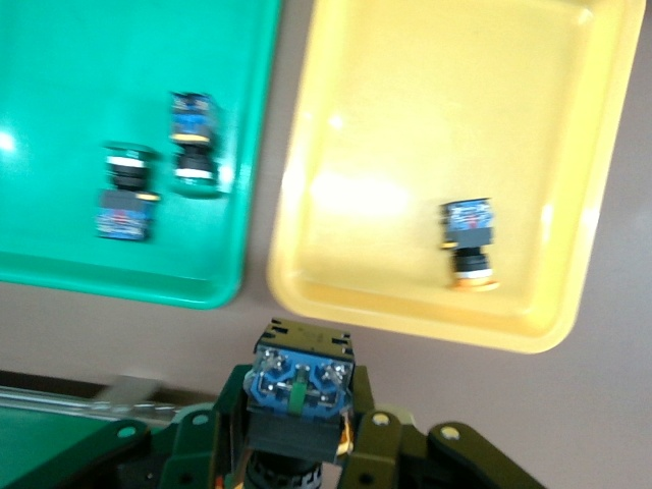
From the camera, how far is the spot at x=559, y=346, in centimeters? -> Its depth is about 36.9 cm.
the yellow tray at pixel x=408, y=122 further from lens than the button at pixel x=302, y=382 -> Yes.
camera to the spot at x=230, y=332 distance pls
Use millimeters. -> The depth is 352 mm.
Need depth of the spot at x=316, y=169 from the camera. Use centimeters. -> It's roughly 34.6 cm from the lens.
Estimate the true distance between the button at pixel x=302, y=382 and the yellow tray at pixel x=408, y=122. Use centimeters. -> Roughly 27.6 cm in a straight line.
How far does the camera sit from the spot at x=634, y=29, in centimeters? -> The spot at x=634, y=29 sits about 32.2 cm away.
